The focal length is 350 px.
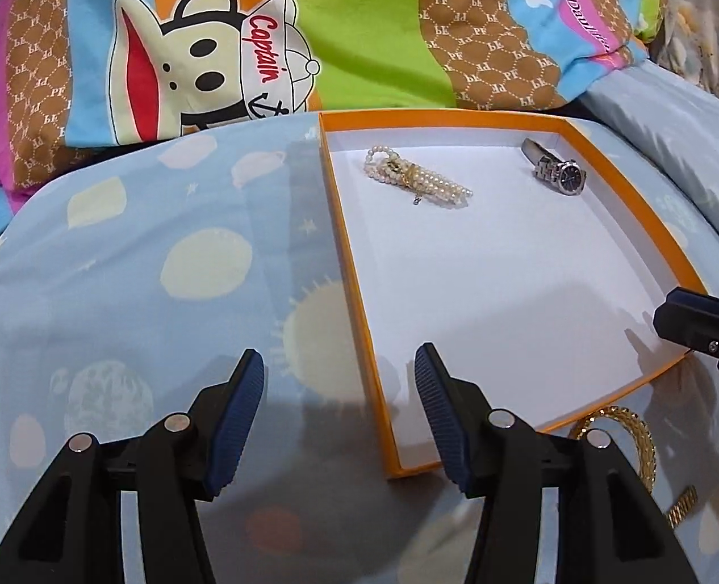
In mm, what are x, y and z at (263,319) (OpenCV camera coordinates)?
(-42, 13, 150)

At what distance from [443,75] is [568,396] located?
31.7 centimetres

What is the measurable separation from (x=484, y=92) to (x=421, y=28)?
102 millimetres

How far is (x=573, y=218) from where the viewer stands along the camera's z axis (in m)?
0.202

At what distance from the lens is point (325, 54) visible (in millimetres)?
288

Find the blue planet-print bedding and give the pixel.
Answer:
(137,264)

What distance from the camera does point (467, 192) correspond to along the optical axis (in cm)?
20.3

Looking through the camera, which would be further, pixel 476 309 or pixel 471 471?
pixel 476 309

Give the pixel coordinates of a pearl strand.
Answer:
(416, 176)

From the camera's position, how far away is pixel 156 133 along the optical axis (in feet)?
0.876

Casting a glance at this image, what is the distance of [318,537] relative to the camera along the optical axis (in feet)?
0.328

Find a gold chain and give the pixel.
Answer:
(631, 440)

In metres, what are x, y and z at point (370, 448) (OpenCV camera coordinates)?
(0.005, 0.058, 0.121)

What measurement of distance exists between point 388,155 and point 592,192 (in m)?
0.164

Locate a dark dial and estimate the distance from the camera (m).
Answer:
[567,173], 0.209 m

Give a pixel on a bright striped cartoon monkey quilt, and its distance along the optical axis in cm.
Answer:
[222, 8], 23.5 cm

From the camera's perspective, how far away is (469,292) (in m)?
0.163

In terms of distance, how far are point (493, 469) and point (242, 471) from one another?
8.9 centimetres

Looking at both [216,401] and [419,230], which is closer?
[216,401]

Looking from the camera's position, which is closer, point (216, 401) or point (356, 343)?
point (216, 401)

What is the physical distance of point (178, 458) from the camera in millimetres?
63

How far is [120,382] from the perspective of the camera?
0.412 feet
